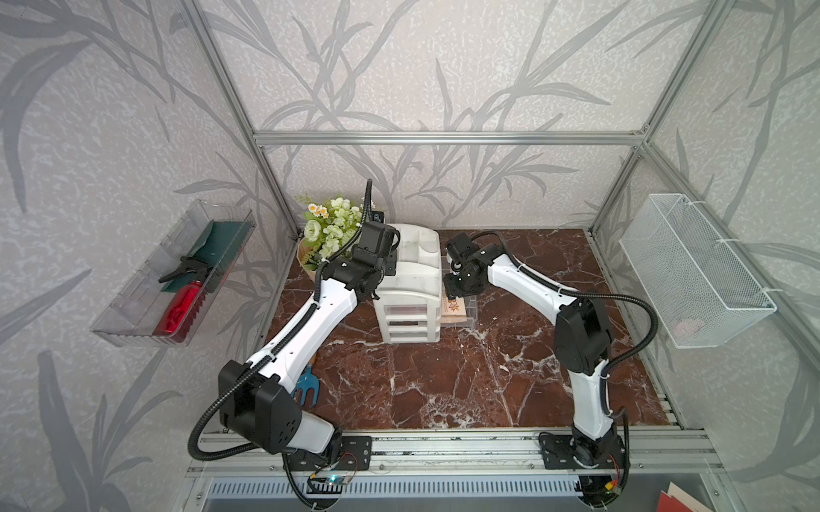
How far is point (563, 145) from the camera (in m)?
1.02
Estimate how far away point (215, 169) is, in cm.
83.4
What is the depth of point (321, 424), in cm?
61.5
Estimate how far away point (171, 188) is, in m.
0.69
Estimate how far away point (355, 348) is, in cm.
92.5
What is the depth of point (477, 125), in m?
0.96
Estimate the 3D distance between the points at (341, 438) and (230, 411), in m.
0.31
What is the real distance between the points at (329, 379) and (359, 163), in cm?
68.0
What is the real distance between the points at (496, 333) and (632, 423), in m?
0.40
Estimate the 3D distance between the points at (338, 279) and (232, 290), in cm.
55.1
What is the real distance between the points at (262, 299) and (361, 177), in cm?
52.9
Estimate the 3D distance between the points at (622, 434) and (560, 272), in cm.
51.1
